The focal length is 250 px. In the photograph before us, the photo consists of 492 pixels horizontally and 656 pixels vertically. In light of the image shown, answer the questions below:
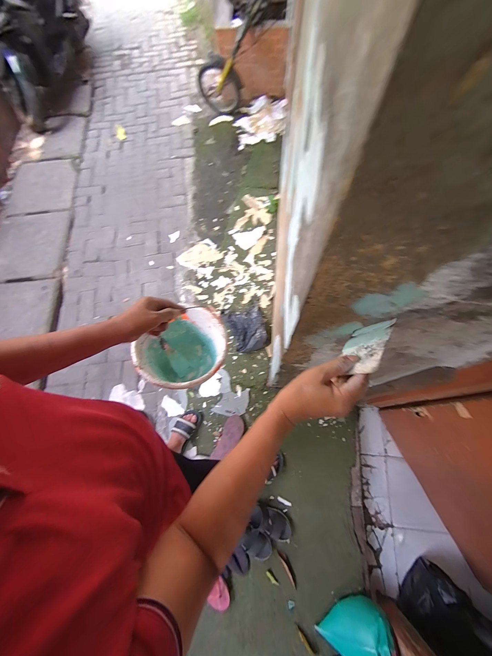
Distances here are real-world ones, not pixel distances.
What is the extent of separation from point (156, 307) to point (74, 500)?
331 millimetres

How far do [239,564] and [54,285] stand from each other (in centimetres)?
205.2

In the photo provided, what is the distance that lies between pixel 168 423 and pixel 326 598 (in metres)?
1.005

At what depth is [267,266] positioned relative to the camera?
1660 mm

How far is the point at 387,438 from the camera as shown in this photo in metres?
1.318

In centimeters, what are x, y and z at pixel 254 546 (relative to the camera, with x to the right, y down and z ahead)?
(3.8, 94.3, 107.7)

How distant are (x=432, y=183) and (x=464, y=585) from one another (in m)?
1.745

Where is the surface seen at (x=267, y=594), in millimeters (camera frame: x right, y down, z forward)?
(91, 1124, 1054)

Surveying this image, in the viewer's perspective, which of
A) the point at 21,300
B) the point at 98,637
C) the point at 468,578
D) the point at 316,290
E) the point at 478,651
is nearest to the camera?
the point at 98,637

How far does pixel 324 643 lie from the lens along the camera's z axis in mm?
955

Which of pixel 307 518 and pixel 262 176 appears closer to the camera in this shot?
pixel 307 518

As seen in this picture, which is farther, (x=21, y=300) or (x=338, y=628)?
(x=21, y=300)

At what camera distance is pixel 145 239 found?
1.877m

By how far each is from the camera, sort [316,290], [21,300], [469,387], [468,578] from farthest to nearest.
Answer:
1. [21,300]
2. [468,578]
3. [469,387]
4. [316,290]

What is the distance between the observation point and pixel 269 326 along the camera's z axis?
4.865 feet

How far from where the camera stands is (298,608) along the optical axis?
101.9 cm

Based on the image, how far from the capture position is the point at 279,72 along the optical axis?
2033mm

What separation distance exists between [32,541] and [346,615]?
4.449 ft

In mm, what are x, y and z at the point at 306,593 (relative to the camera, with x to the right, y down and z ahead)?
(249, 1094, 1030)

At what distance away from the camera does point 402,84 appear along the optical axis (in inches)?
6.36

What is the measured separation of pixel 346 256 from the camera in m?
0.323

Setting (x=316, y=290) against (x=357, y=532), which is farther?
(x=357, y=532)

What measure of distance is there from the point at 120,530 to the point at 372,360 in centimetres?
34.8
